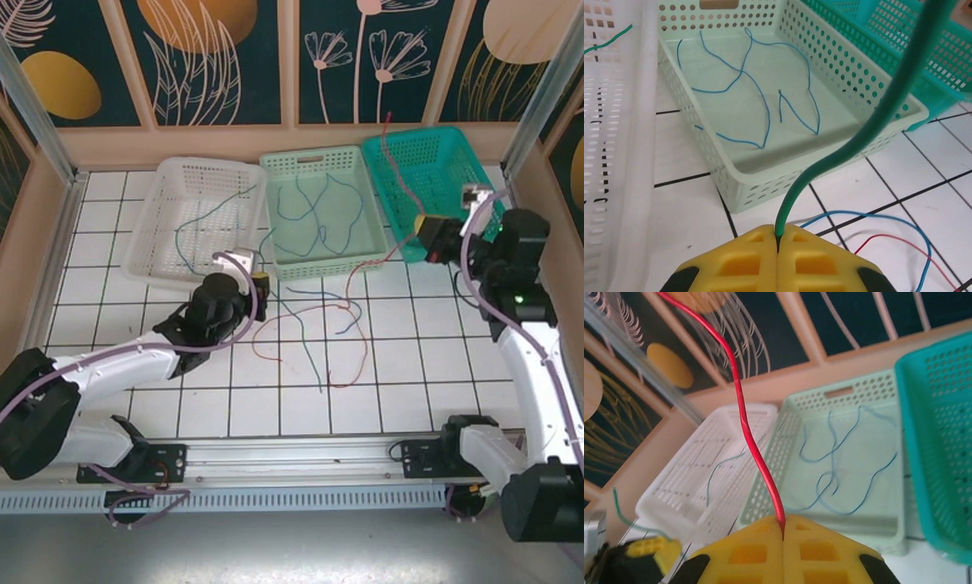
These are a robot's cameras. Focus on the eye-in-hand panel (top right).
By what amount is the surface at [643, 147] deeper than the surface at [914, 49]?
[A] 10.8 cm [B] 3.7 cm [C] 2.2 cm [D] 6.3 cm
[A] 10.8 cm
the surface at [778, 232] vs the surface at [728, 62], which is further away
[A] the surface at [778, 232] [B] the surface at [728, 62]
[B] the surface at [728, 62]
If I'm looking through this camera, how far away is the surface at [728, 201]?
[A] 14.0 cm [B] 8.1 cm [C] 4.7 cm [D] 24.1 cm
[D] 24.1 cm
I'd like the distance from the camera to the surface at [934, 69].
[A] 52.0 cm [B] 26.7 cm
[A] 52.0 cm
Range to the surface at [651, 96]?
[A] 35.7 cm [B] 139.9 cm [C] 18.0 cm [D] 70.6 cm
[C] 18.0 cm
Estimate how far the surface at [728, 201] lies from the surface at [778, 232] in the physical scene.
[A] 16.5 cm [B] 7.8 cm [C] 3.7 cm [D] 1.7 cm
[A] 16.5 cm
